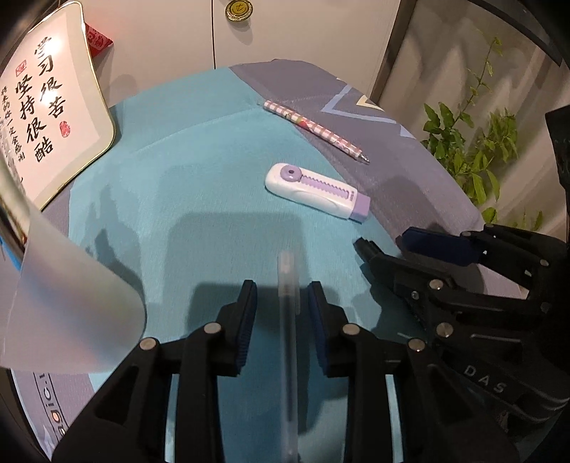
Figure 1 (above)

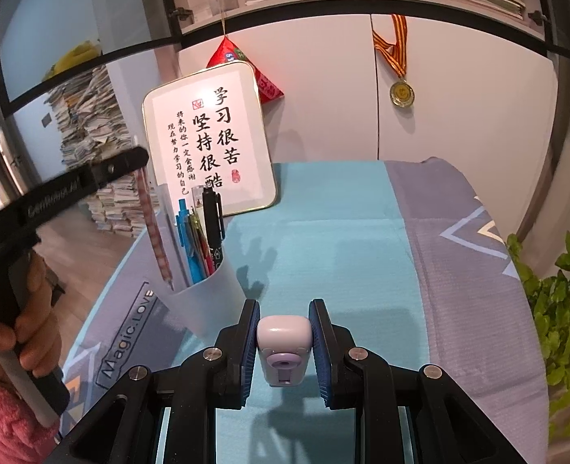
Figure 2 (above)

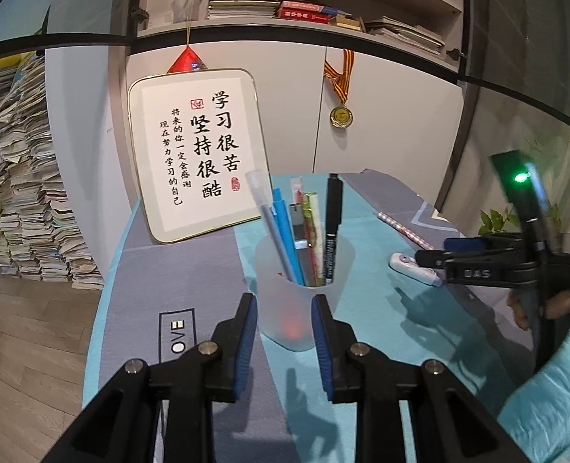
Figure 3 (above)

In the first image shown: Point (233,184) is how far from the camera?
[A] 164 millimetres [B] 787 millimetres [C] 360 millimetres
[A]
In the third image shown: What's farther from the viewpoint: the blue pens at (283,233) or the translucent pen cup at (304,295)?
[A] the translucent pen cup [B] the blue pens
[B]
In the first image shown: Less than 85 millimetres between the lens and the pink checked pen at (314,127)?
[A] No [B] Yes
[A]
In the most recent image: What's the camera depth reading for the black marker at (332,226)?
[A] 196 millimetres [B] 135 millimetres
[A]
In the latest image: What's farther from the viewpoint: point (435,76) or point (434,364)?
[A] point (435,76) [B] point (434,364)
[A]
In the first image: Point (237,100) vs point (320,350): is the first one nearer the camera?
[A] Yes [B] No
[B]
